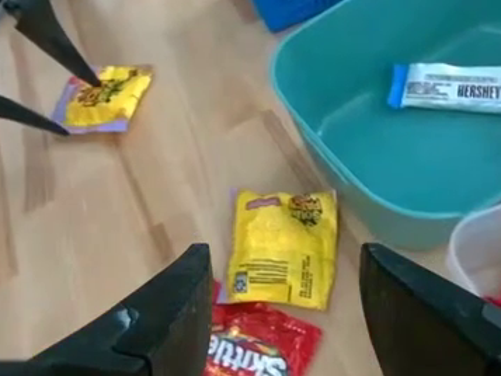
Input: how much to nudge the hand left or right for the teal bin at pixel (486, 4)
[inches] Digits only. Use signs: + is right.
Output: 6.0
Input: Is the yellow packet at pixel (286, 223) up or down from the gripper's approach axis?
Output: down
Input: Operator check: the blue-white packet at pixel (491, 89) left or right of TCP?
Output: right
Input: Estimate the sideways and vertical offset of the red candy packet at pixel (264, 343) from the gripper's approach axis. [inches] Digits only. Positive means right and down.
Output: [-0.2, 4.5]
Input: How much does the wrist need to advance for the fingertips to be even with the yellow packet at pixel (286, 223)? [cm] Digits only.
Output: 15.9
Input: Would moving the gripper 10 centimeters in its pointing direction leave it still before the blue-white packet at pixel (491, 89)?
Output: Yes.
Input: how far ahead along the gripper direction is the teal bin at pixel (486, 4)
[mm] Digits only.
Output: 250
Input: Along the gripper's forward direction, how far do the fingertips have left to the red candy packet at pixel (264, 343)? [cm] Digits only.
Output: 11.6
